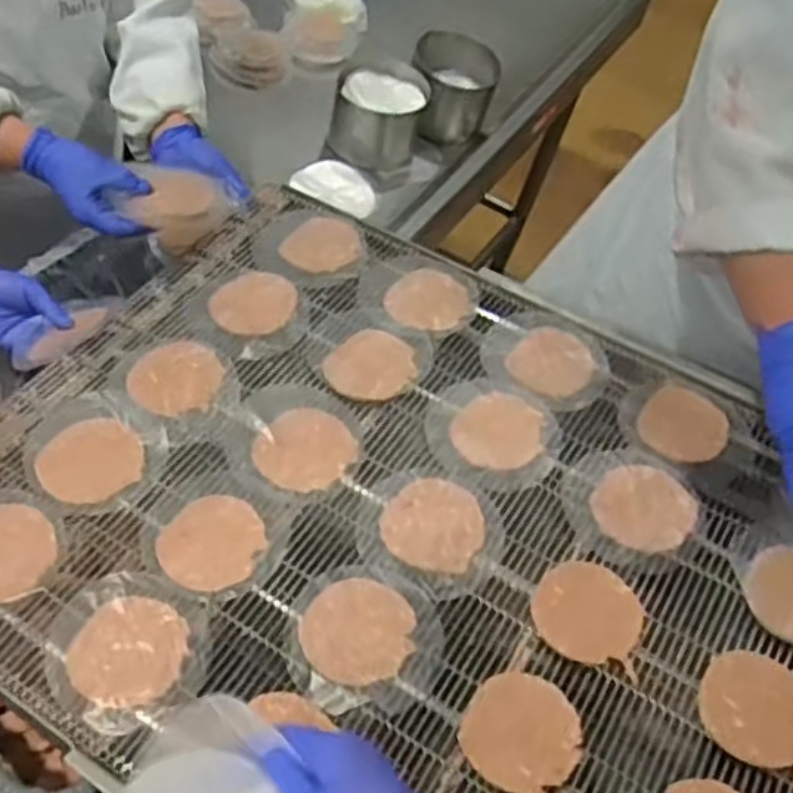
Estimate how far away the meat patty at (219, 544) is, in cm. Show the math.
Endpoints: (154, 543), (269, 543)
Physical size ≈ 9.3 cm
Size in the image = 269 - 154 = 115 px
Focal length ≈ 860 px
Distance = focal length · physical size / size in the image = 860 · 9.3 / 115 = 69.5 cm
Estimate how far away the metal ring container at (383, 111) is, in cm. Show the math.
Endpoints: (393, 61), (361, 169)
Physical size ≈ 17.9 cm
Size in the image = √((393 - 361)² + (169 - 61)²) = 113 px
Distance = focal length · physical size / size in the image = 860 · 17.9 / 113 = 136.2 cm
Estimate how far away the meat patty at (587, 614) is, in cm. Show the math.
Endpoints: (531, 594), (643, 632)
Physical size ≈ 9.4 cm
Size in the image = √((643 - 531)² + (632 - 594)²) = 118 px
Distance = focal length · physical size / size in the image = 860 · 9.4 / 118 = 68.5 cm
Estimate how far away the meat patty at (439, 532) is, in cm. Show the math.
Endpoints: (378, 526), (486, 526)
Physical size ≈ 9.1 cm
Size in the image = 486 - 378 = 108 px
Distance = focal length · physical size / size in the image = 860 · 9.1 / 108 = 72.5 cm
